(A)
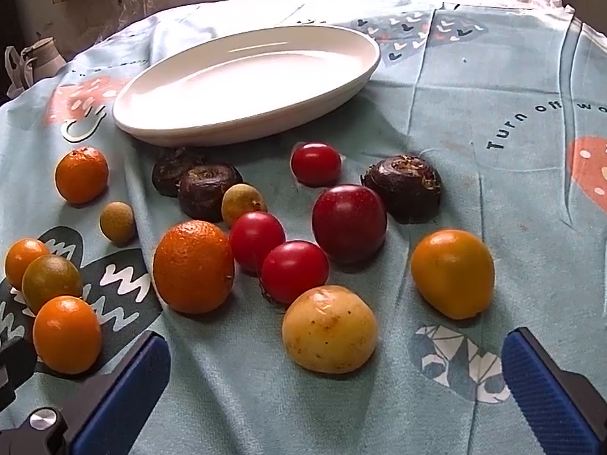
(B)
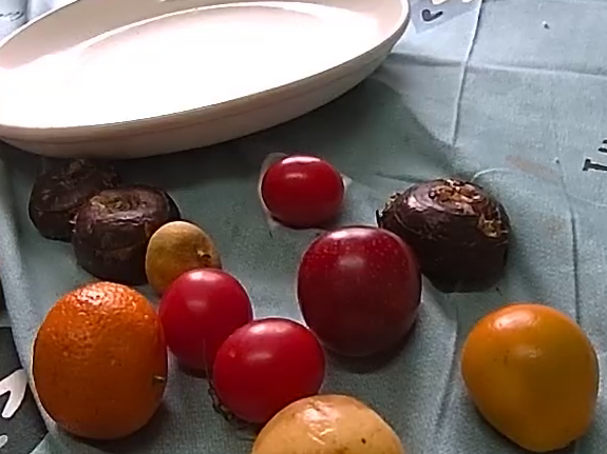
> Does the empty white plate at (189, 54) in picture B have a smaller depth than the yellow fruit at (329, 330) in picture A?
no
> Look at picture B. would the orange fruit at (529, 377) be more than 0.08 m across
no
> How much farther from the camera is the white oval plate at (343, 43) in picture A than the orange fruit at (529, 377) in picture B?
0.231 m
